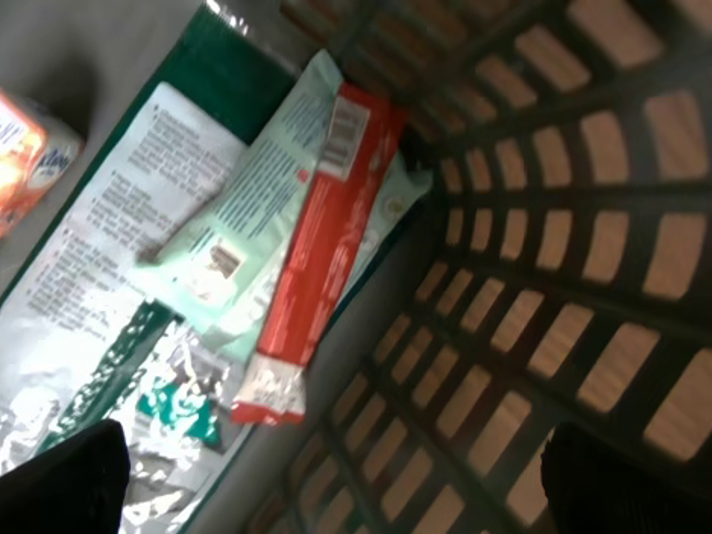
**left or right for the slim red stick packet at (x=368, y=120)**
right

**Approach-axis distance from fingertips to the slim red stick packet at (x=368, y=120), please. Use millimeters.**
148 mm

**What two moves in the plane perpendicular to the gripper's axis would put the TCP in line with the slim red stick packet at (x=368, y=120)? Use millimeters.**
right: 15 mm, then up: 38 mm

